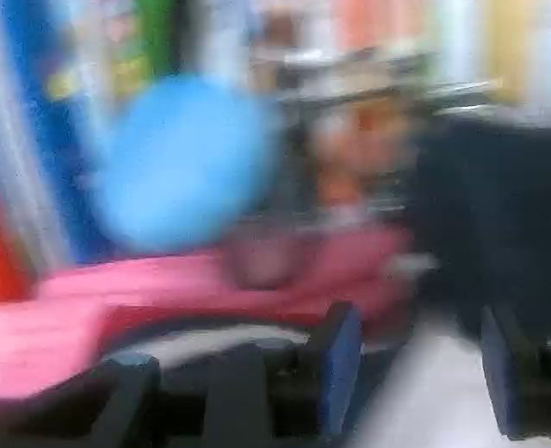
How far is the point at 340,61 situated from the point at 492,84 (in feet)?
0.278

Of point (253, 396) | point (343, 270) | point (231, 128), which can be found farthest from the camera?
point (343, 270)

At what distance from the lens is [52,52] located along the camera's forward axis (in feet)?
0.844

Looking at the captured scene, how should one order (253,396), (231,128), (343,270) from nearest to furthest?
(253,396)
(231,128)
(343,270)

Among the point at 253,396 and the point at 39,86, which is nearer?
the point at 253,396

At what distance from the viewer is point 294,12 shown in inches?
10.98

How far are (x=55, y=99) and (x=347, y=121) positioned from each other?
139mm

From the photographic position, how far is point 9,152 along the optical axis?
0.902 ft

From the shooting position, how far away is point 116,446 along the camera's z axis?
0.076 m

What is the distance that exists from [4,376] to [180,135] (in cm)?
14.1

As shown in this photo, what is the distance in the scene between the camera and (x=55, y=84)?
0.870 feet

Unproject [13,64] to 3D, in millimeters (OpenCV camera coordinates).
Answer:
(-117, -65, 256)

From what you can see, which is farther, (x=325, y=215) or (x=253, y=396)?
(x=325, y=215)

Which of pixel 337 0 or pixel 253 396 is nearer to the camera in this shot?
pixel 253 396

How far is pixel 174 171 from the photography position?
0.248 m

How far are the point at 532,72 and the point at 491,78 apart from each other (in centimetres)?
2.3

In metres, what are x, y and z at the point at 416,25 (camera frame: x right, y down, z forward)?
(0.066, -0.096, 0.293)

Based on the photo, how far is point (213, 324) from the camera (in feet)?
0.917

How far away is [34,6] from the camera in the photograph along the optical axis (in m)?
0.245

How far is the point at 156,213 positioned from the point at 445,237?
0.422 ft

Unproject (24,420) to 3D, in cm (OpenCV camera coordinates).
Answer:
(-3.7, 2.8, 8.5)

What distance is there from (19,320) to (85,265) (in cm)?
4.5

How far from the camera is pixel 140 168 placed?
0.251 metres
